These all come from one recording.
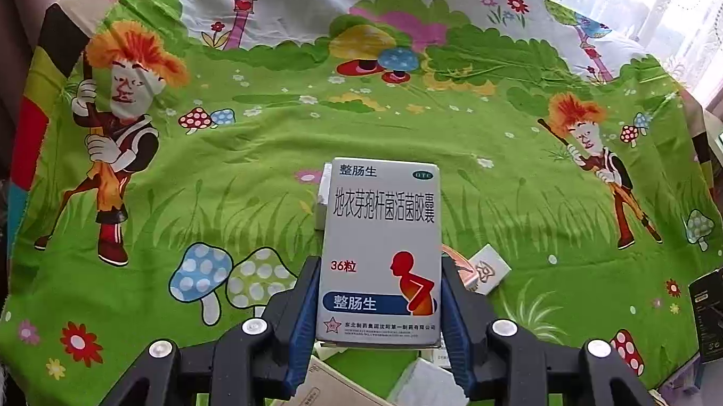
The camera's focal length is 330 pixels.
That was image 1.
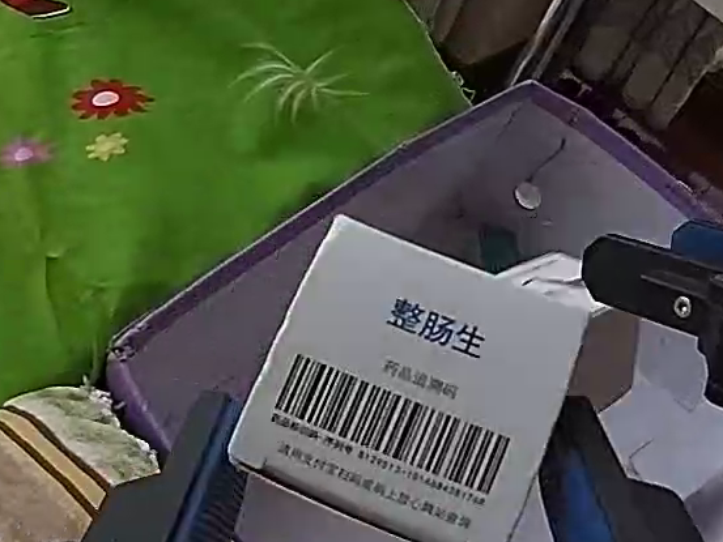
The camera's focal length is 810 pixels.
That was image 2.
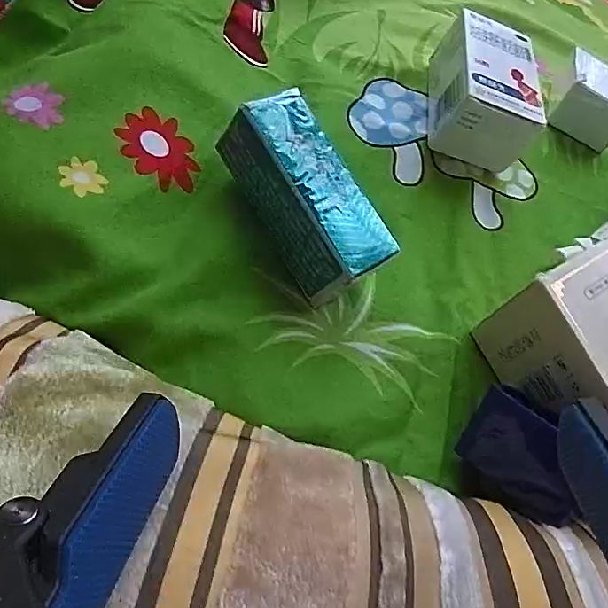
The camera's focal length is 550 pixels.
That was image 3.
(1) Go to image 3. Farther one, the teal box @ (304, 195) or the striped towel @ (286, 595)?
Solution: the teal box
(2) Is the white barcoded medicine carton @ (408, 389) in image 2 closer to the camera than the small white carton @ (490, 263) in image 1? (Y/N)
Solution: Y
